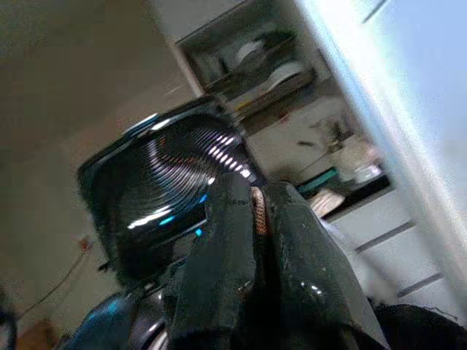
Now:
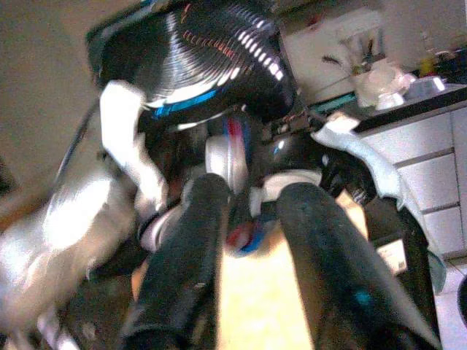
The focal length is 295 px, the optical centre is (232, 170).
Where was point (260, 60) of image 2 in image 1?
[231, 168]
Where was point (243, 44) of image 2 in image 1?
[214, 157]
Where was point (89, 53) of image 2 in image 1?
[81, 185]
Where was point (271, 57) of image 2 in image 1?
[241, 164]
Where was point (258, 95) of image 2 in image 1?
hidden
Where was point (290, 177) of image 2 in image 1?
hidden
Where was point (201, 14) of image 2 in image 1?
[175, 139]
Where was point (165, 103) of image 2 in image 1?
[152, 221]
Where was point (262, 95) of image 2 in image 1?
hidden
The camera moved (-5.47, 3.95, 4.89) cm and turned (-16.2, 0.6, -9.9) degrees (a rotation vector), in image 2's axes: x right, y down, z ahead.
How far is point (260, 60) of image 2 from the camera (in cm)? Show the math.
In image 1: (231, 168)
Lens distortion: small
Without the rotation = (231, 168) rotated by (16.2, -0.6, 9.9) degrees = (236, 82)
Parallax in x = 236 - 260 = -24 px
Pixels from centre = 236 - 232 = 4 px
Depth = (focal length × move right - pixels from centre × move ahead) / parallax = (295 × (-5.47) - 4 × 4.89) / (-24) = (-1613.65 - 19.56) / (-24) = -1633.21 / (-24) = 68.1 cm
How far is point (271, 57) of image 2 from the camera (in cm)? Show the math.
In image 1: (241, 164)
Lens distortion: small
Without the rotation = (241, 164) rotated by (16.2, -0.6, 9.9) degrees = (247, 80)
Parallax in x = 247 - 271 = -24 px
Pixels from centre = 247 - 232 = 15 px
Depth = (focal length × move right - pixels from centre × move ahead) / parallax = (295 × (-5.47) - 15 × 4.89) / (-24) = (-1613.65 - 73.35) / (-24) = -1687 / (-24) = 70.3 cm
